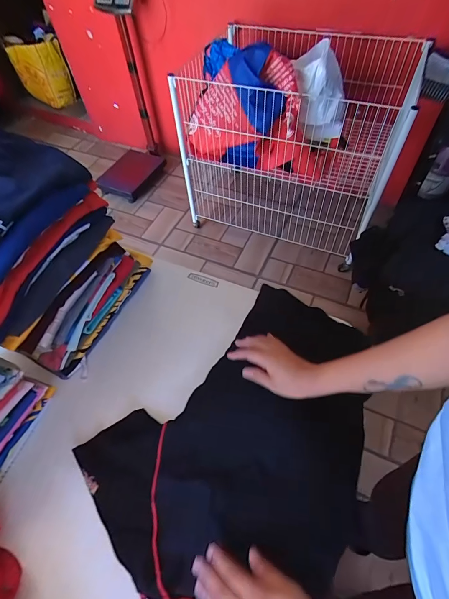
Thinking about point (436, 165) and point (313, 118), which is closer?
point (313, 118)

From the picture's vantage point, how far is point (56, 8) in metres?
1.85

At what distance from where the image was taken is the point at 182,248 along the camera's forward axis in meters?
1.77

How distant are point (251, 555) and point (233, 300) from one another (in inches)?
17.86

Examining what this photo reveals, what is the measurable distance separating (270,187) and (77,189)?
1.60 m

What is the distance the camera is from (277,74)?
113.3 cm

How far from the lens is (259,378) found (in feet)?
1.64

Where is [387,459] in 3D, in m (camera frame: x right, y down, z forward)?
(0.587, 0.573, 1.126)

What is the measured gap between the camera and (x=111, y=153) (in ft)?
7.58

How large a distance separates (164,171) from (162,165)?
0.173 feet

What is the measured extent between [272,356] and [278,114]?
3.442 feet

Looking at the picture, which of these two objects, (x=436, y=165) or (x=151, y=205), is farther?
(x=151, y=205)

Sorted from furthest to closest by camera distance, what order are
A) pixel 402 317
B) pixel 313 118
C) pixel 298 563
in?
1. pixel 313 118
2. pixel 402 317
3. pixel 298 563

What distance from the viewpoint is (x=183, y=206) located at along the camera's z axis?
1.95m

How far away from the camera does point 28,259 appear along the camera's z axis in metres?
0.45

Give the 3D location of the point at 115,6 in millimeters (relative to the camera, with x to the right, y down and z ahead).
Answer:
(-539, -1451, 1550)

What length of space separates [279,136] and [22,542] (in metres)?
1.38

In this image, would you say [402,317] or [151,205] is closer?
[402,317]

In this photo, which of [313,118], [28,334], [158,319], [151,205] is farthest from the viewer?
[151,205]

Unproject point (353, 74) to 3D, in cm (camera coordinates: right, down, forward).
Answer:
(57.5, -100.0, 139.3)

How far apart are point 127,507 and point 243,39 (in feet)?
5.38

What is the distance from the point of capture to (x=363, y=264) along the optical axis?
1.11 meters

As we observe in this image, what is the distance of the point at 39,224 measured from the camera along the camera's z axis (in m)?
0.45
